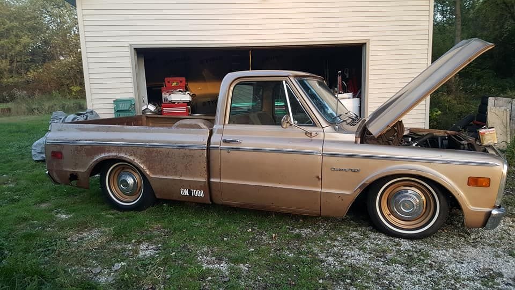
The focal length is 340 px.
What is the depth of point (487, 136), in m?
3.62
